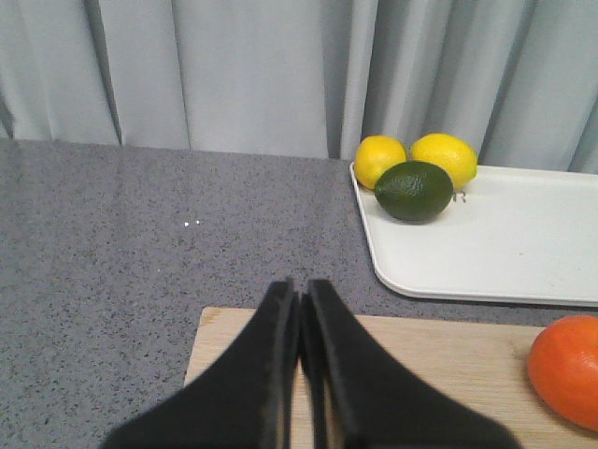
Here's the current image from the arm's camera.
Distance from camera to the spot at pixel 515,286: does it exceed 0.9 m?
Nope
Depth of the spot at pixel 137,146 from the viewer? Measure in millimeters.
616
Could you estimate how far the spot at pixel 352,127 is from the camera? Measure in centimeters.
61.7
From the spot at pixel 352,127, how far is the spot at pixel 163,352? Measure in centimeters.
39.2
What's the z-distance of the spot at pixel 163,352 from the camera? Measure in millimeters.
332
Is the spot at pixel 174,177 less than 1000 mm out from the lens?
Yep
